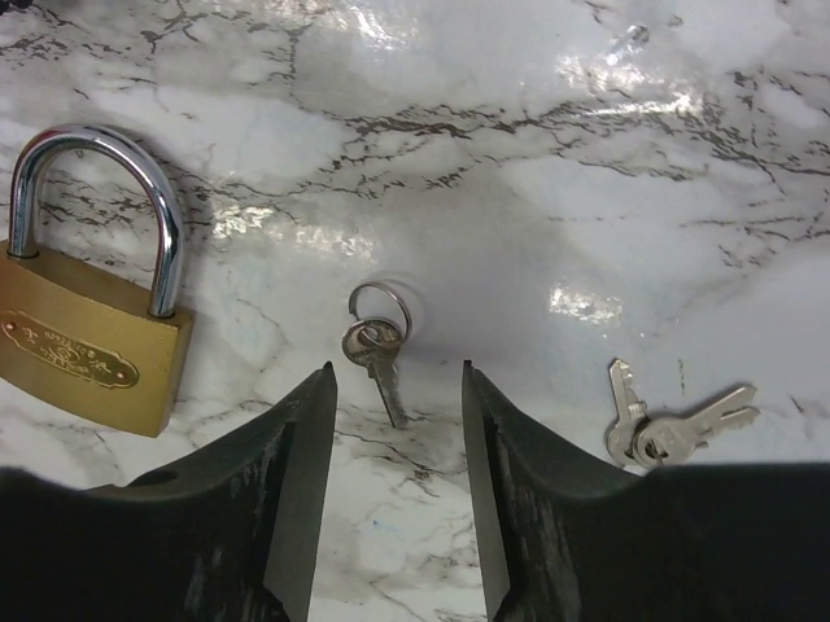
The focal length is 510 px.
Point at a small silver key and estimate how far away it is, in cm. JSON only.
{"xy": [667, 441], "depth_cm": 16.7}
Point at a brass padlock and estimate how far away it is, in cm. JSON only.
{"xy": [84, 346], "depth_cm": 16.6}
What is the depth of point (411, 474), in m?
0.191
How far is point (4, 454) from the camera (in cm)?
21.8
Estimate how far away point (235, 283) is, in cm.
16.8
